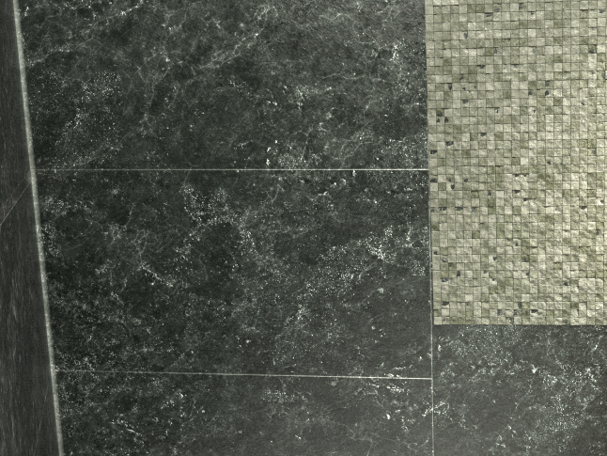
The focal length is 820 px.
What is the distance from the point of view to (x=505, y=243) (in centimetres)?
201

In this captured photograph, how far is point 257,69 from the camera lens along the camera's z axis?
2077mm

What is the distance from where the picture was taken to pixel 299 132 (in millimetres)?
2082

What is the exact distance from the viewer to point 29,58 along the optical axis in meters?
2.22

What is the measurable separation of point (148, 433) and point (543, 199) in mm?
1248

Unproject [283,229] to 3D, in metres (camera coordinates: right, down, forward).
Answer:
(-0.05, 0.00, 2.14)

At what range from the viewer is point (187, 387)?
2.30 meters

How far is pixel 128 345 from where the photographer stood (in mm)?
2317

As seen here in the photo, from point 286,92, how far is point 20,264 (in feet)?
2.36

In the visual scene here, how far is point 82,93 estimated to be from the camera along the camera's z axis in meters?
2.20

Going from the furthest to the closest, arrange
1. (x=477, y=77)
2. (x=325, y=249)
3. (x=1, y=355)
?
(x=325, y=249), (x=477, y=77), (x=1, y=355)

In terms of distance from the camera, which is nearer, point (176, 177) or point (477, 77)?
point (477, 77)

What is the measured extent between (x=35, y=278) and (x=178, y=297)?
1.14 ft

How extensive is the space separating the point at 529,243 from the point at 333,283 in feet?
1.69

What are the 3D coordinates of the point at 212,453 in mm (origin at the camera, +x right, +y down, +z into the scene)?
(-241, 614, 2322)

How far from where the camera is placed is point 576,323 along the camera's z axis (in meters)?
2.00

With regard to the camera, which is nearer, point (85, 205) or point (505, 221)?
point (505, 221)

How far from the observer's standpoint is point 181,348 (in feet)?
7.48

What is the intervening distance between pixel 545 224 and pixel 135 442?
4.16 feet

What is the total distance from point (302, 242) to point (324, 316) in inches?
8.0

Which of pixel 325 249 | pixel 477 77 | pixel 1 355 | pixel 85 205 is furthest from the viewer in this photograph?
pixel 85 205

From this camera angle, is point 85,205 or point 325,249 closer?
point 325,249

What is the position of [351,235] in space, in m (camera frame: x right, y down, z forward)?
(0.12, 0.02, 2.10)
